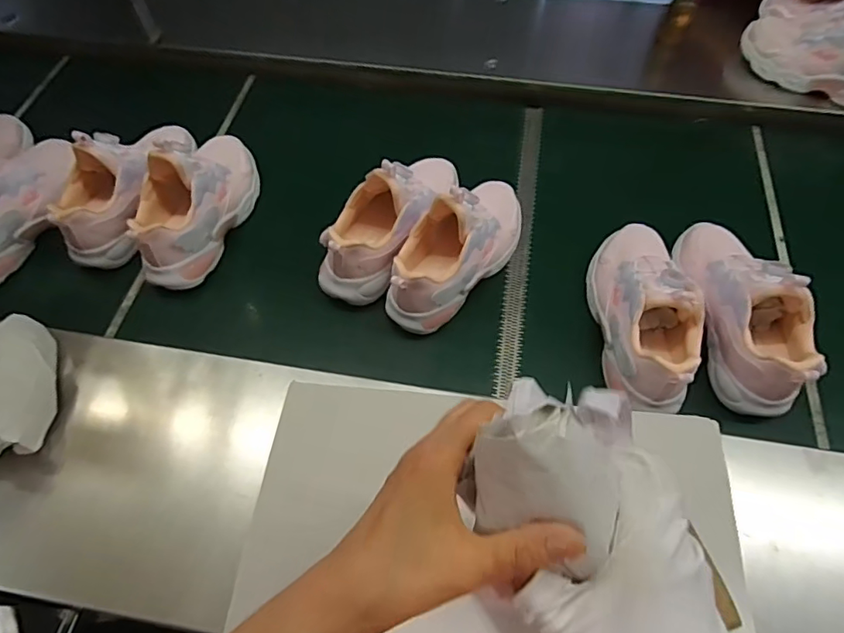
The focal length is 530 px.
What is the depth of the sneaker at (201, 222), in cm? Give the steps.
Edges: (171, 144), (171, 289)
Physical size parallel to the image plane ≈ 17.1 cm
Size in the image = 289 − 144 = 145 px
Depth = focal length × physical size ÷ size in the image = 530 × 17.1 ÷ 145 = 62.5 cm
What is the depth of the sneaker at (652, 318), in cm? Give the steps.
Edges: (628, 224), (669, 413)
Physical size parallel to the image plane ≈ 19.9 cm
Size in the image = √((669 − 628)² + (413 − 224)²) = 193 px
Depth = focal length × physical size ÷ size in the image = 530 × 19.9 ÷ 193 = 54.6 cm
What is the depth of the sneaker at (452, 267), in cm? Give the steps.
Edges: (507, 183), (400, 326)
Physical size parallel to the image plane ≈ 19.8 cm
Size in the image = √((507 − 400)² + (326 − 183)²) = 179 px
Depth = focal length × physical size ÷ size in the image = 530 × 19.8 ÷ 179 = 58.6 cm
